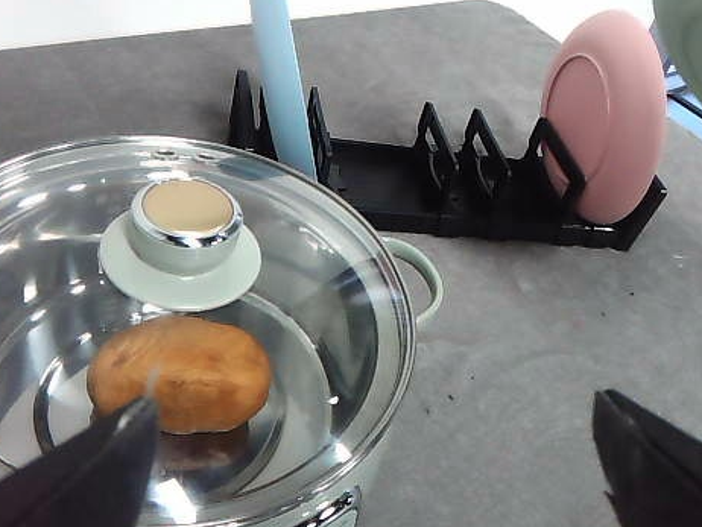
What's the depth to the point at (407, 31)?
96 centimetres

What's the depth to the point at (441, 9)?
104 centimetres

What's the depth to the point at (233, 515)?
28 centimetres

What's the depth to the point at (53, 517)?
9 centimetres

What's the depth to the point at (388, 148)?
70 centimetres

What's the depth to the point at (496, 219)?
65 centimetres

